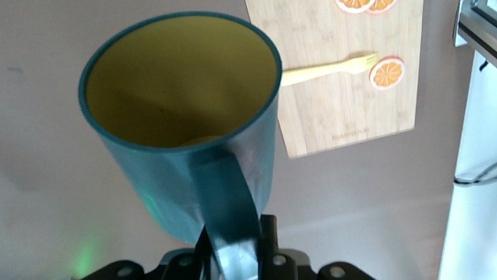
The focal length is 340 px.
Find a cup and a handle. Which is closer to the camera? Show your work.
Cup: at (177, 92), depth ≈ 19.4 cm
Handle: at (233, 225), depth ≈ 11.9 cm
Depths: 11.9 < 19.4
Closer to the camera: handle
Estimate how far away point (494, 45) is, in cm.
43.9
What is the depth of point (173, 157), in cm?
12.2
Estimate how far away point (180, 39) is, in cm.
17.5
